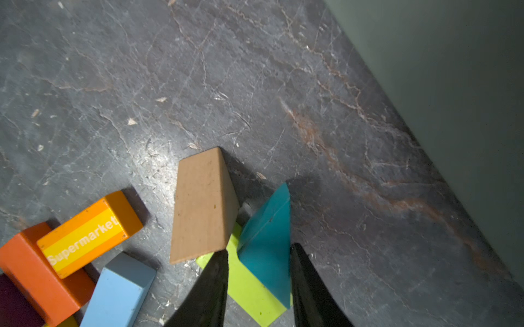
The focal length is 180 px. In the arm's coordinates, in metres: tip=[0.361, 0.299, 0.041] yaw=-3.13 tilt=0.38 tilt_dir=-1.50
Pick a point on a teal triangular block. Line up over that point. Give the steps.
Teal triangular block: pixel (264, 244)
Going straight down, the gripper lands at: (258, 262)
Gap right in the picture ≈ 0.003 m
Gap up in the picture ≈ 0.011 m
Picture right, in the arm's axes = (cos(yaw), sin(yaw)) = (cos(-3.13), sin(-3.13)) = (-1.000, -0.012)
Picture up, in the arm's axes = (-sin(yaw), cos(yaw)) = (0.012, -1.000)
Move = gap right × picture right + gap up × picture up = 0.003 × (-1.000, -0.012) + 0.011 × (0.012, -1.000) = (-0.003, -0.011) m
Goal = tip + move = (0.361, 0.299) + (-0.003, -0.011) = (0.358, 0.288) m
Length of the move = √((-0.003)² + (-0.011)²) = 0.011 m
Lined up to begin with (within 0.02 m)? 0.011 < 0.02, so yes
